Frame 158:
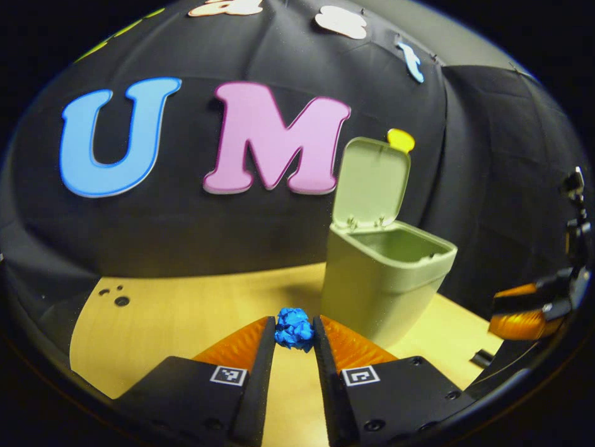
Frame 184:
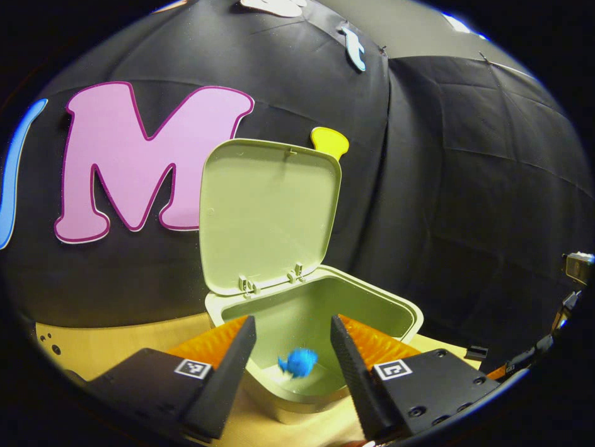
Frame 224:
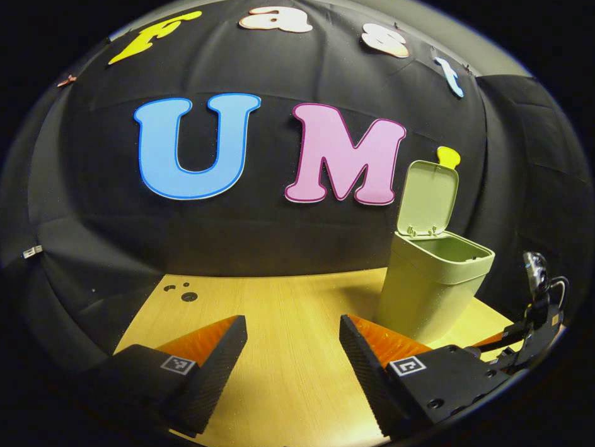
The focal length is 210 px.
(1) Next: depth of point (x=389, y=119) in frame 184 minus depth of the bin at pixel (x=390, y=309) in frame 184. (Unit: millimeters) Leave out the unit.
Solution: 498
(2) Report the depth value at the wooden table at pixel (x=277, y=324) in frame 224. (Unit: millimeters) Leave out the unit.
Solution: 453
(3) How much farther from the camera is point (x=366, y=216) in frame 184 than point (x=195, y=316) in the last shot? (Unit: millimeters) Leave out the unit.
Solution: 371
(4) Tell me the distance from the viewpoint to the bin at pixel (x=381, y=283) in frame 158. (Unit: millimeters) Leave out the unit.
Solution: 252
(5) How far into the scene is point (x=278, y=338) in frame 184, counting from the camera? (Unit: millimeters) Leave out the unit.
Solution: 304
